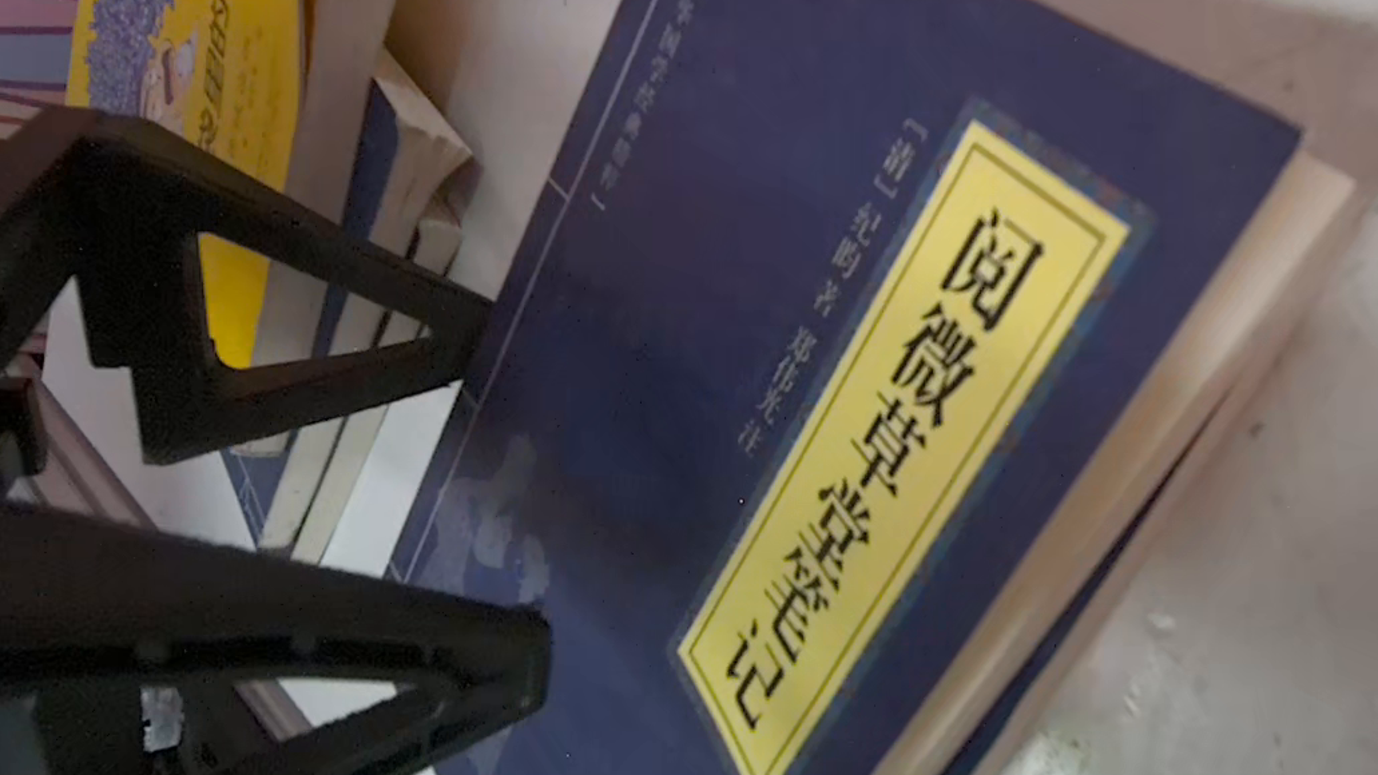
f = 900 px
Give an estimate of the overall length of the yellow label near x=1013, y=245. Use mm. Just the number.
95
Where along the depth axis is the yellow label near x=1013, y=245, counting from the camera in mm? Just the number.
116
